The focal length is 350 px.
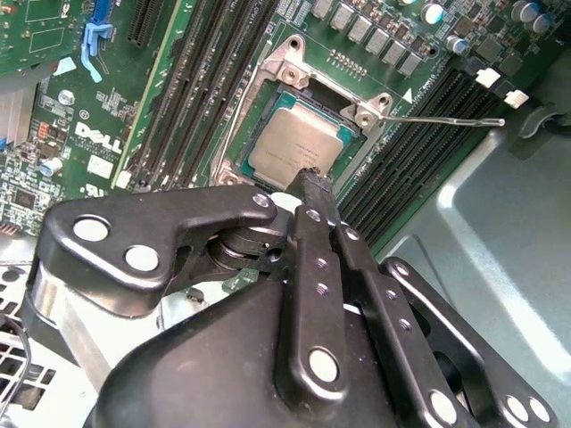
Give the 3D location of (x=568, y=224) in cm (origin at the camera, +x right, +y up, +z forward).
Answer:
(11.9, -0.5, 14.6)

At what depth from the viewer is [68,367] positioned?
24.5 centimetres

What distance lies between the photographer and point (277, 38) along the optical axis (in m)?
0.172

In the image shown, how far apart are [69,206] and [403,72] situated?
0.534 ft

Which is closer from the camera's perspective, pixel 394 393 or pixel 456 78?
pixel 394 393

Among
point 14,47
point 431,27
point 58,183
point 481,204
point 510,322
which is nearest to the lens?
point 14,47

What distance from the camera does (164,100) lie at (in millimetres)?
184

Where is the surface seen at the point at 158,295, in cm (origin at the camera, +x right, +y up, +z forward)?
(-2.5, -1.6, 6.8)

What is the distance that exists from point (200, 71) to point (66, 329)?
0.144m

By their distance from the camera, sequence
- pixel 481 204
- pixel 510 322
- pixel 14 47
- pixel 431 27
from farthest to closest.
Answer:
pixel 481 204 > pixel 431 27 > pixel 510 322 > pixel 14 47

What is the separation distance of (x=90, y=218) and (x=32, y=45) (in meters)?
0.097

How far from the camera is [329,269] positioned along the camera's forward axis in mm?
92

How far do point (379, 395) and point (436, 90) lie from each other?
0.535 ft

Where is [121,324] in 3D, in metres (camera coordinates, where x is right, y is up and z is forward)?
(-0.031, -0.021, 0.066)

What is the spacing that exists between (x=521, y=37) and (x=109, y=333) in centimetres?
21.5

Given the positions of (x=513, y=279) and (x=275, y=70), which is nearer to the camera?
(x=513, y=279)

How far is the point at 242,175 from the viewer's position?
0.208m

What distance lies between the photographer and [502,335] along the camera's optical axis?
0.145 meters

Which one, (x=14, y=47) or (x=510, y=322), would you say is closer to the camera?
(x=14, y=47)

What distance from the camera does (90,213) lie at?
0.235 feet

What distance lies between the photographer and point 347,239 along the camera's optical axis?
0.124 metres

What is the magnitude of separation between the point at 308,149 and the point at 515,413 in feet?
0.480

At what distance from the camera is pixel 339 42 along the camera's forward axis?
17.4 centimetres
